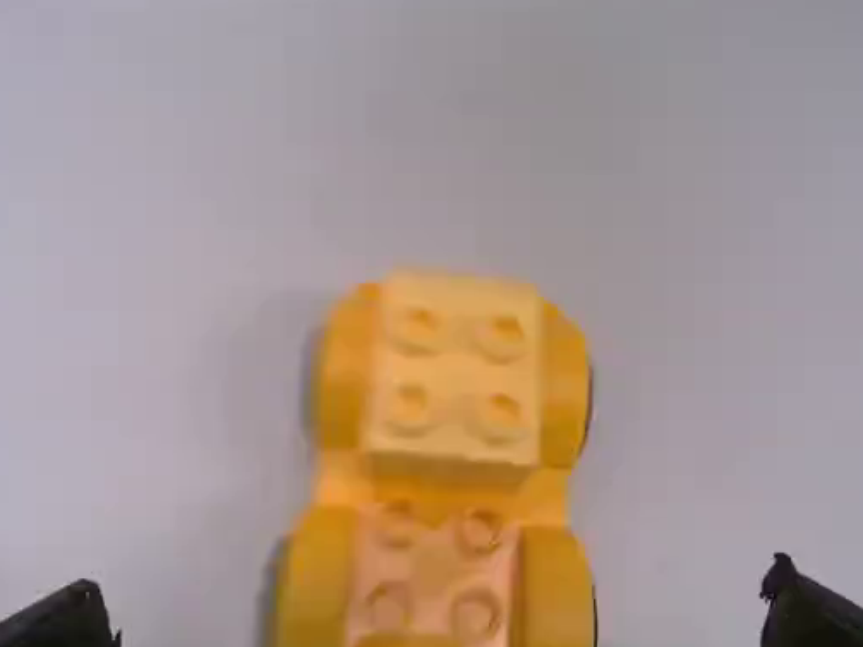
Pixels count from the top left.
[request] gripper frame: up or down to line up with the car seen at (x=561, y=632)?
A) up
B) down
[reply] B)
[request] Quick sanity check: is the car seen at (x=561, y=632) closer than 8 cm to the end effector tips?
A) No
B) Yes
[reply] B)
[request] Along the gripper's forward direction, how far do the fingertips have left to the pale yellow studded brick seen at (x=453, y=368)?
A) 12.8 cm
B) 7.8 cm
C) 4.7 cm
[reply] C)
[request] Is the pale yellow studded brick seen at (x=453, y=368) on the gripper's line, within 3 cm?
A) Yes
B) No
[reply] A)
